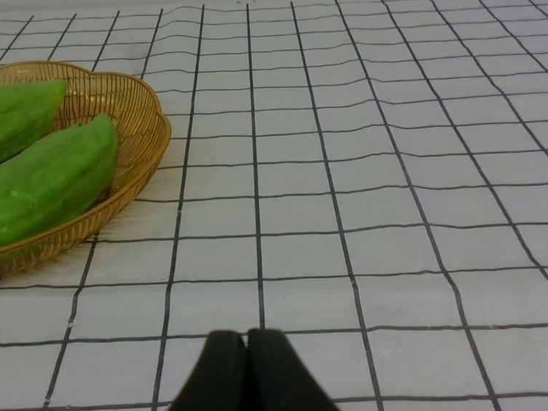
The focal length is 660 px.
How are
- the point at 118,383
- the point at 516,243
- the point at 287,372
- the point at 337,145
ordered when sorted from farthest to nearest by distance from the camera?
the point at 337,145
the point at 516,243
the point at 118,383
the point at 287,372

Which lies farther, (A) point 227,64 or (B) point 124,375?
(A) point 227,64

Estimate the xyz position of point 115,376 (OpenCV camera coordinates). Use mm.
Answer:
(-73, 79, 298)

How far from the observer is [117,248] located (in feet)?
1.229

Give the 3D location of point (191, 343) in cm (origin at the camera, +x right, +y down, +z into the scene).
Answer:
(-4.0, 6.7, 31.4)

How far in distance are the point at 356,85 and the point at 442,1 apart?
0.220 m

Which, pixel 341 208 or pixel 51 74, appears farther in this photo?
pixel 51 74

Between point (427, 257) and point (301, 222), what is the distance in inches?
2.93

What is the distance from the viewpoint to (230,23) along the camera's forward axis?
0.675 meters

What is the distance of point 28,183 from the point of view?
35.1cm

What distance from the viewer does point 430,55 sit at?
59.0cm

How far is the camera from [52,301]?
1.112 feet

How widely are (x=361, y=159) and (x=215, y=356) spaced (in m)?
0.358

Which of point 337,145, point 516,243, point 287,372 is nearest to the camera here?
point 287,372

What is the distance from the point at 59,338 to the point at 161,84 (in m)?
0.295

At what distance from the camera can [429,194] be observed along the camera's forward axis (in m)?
0.414

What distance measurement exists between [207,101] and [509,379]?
1.067ft

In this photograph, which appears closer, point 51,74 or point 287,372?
point 287,372

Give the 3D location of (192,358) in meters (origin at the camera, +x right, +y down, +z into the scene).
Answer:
(-0.038, 0.072, 0.306)

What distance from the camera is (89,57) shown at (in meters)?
0.615

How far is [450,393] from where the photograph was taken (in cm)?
29.0

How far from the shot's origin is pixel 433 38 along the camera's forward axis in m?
0.622

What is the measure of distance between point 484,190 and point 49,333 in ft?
0.882
